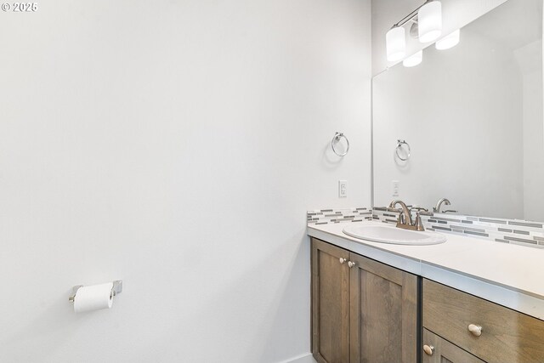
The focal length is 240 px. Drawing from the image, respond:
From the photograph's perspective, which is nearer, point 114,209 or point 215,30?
point 114,209

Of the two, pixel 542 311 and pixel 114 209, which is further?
pixel 114 209

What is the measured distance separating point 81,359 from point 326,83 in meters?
1.93

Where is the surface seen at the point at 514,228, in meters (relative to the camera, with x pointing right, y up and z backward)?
(1.06, -0.20, -1.03)

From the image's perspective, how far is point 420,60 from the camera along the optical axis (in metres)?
1.42

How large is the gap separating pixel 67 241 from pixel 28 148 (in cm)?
41

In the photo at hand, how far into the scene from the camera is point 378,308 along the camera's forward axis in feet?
3.29

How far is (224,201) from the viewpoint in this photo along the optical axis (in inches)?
50.6

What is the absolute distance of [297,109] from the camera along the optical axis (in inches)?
58.2

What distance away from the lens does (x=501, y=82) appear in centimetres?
108

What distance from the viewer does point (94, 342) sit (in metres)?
1.04

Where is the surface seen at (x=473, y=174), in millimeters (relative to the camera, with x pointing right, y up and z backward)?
(1010, 34, -1186)

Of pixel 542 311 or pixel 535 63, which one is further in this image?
pixel 535 63

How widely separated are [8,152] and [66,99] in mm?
300

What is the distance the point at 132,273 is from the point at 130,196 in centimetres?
36

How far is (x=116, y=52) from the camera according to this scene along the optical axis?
1.09 m

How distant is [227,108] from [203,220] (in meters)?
0.62

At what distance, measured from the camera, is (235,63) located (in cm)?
132

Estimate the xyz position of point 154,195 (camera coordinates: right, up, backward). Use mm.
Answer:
(-573, -70, -1148)

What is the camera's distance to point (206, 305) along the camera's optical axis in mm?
1233

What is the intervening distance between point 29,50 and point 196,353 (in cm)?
157
